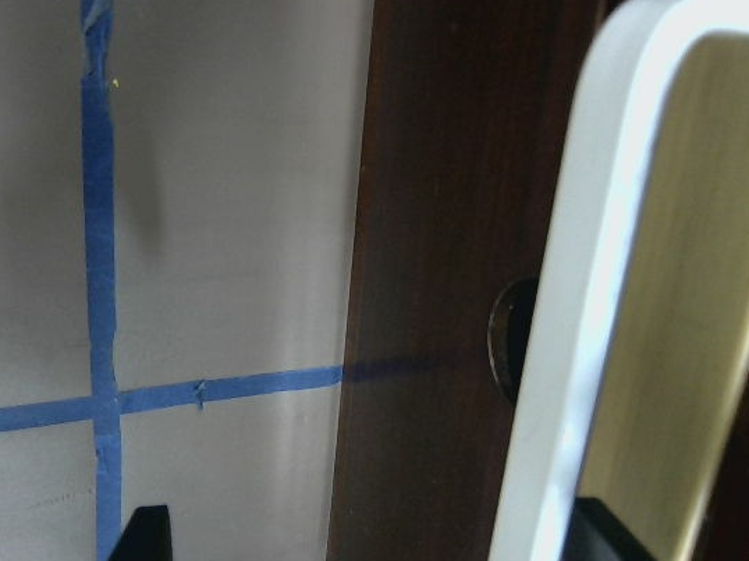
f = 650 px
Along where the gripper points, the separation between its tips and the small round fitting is 0.029 meters.
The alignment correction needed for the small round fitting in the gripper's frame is 0.043 meters to the right and 0.034 meters up.
